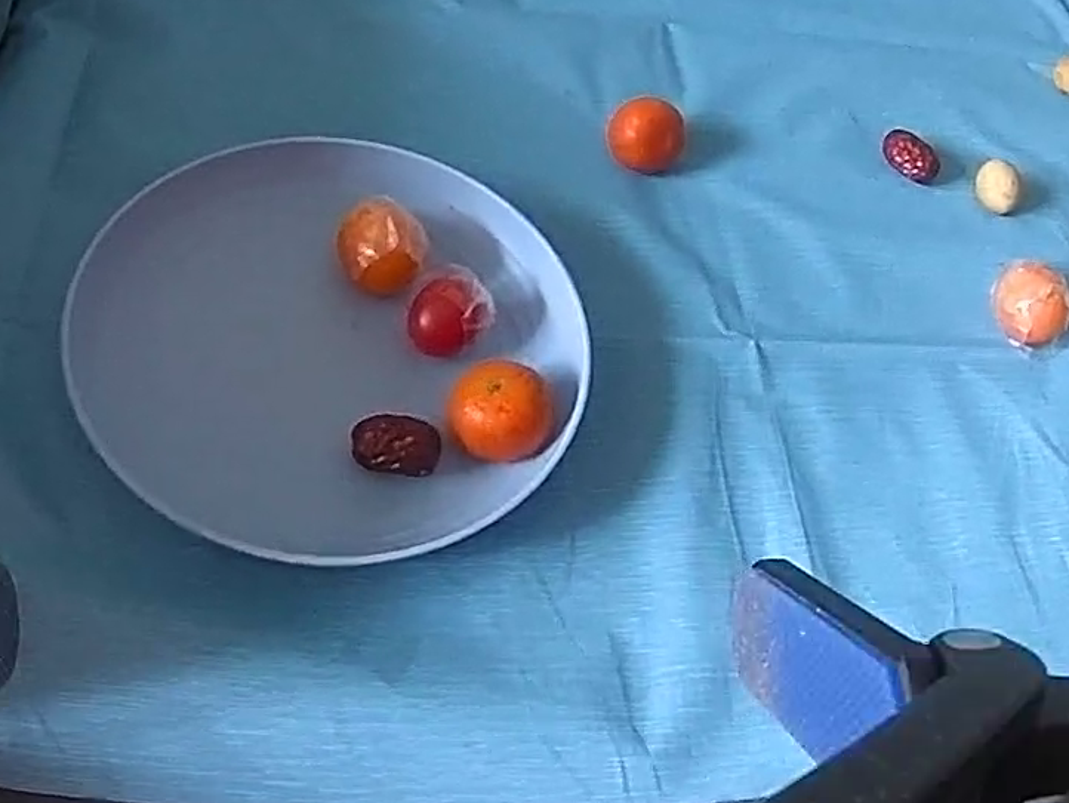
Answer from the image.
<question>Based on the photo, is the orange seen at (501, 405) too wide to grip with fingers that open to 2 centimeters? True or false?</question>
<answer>true</answer>
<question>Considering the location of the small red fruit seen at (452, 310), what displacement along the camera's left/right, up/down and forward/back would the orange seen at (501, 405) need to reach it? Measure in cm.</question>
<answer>left: 1.6 centimeters, up: 3.4 centimeters and forward: 3.2 centimeters</answer>
